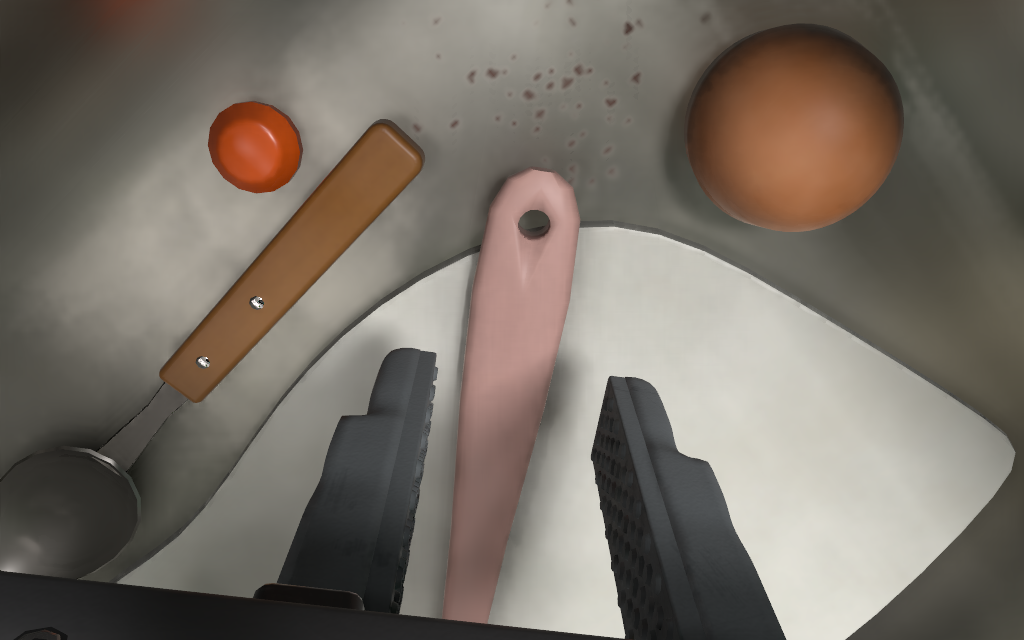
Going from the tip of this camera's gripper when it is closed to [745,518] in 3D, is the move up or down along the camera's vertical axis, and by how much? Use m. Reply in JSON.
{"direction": "down", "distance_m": 0.038}

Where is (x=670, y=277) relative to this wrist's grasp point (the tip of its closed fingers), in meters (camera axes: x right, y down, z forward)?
(0.038, -0.028, 0.024)

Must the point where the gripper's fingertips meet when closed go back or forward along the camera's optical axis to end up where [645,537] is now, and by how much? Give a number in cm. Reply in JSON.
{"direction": "back", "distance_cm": 4.9}

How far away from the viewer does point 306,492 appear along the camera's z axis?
0.693 ft

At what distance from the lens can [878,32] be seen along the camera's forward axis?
16.9 cm

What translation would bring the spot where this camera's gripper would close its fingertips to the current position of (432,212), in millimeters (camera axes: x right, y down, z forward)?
(-20, -44, 23)

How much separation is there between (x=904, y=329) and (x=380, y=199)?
0.451 feet

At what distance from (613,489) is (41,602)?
9.4 centimetres

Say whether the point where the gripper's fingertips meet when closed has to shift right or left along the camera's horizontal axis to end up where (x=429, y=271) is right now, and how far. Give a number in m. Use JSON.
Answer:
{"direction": "left", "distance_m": 0.021}

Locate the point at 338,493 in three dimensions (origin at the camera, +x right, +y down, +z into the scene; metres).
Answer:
(-0.025, 0.025, 0.110)

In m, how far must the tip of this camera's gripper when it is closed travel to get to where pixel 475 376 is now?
0.026

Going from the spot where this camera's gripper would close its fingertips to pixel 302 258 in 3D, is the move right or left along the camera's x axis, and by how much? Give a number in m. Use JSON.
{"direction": "left", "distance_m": 0.050}

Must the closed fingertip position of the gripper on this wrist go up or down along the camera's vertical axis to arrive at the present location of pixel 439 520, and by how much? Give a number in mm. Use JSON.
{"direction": "down", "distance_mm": 38}

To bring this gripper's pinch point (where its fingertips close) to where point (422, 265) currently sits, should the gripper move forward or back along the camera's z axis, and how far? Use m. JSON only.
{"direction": "forward", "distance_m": 0.029}

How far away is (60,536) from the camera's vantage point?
0.221 metres

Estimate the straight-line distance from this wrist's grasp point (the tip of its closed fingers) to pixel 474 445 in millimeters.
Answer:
36

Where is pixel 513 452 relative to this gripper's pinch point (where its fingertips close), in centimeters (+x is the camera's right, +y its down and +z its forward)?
(-0.1, 1.6, 3.2)

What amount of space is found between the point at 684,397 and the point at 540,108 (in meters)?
0.082

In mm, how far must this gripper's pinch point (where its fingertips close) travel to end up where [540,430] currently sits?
42

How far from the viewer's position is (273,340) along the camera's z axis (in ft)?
0.656
